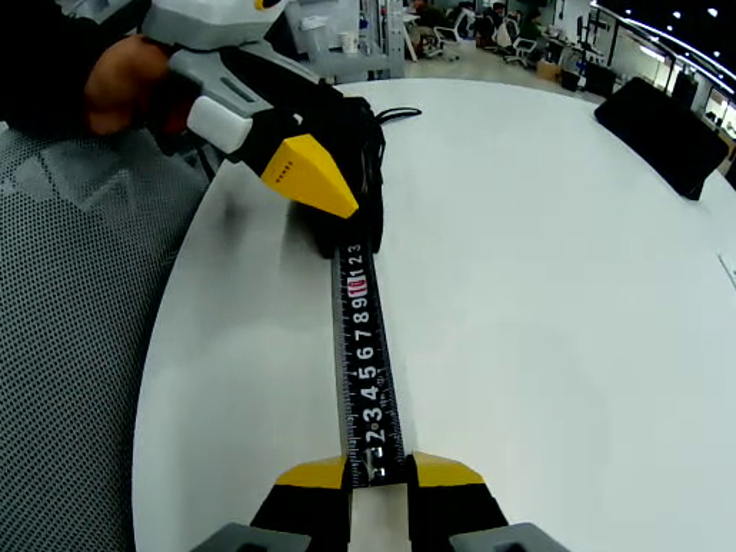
**Hey, how wide's the black tape measure at 373,435? Use a full sentence.**
Measured across, the black tape measure at 373,435 comes to 2 cm.

